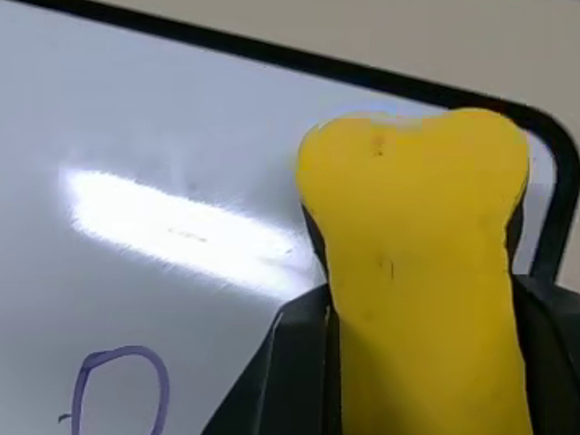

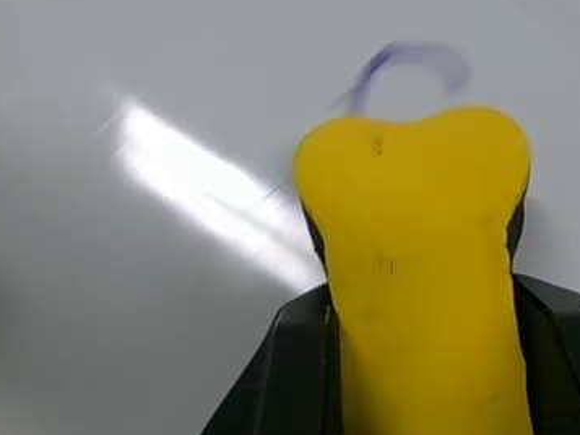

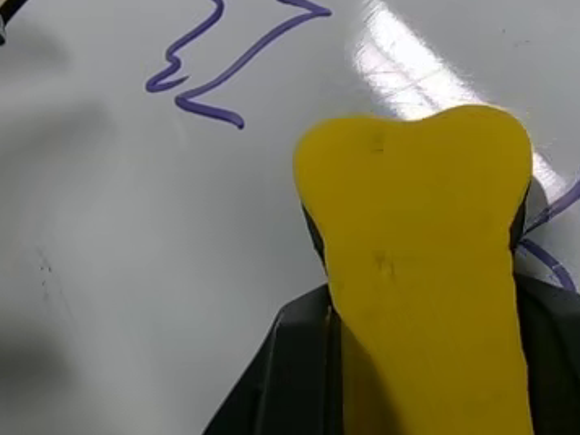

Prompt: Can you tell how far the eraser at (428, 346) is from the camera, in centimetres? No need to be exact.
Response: 8 centimeters.

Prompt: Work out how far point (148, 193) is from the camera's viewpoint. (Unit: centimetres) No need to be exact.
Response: 15 centimeters.

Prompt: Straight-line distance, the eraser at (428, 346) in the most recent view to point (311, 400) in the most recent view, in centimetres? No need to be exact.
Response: 2 centimeters.

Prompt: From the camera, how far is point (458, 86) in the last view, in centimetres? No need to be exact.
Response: 12 centimeters.

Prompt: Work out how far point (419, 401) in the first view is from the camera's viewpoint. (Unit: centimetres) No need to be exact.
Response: 8 centimeters.

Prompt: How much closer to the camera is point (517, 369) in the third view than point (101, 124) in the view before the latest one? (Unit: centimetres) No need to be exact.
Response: 6 centimeters.

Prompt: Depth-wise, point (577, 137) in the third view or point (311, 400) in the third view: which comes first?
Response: Point (311, 400) in the third view.

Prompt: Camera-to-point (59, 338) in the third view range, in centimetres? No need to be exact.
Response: 15 centimeters.

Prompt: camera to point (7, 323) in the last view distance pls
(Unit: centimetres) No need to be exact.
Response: 15 centimeters.

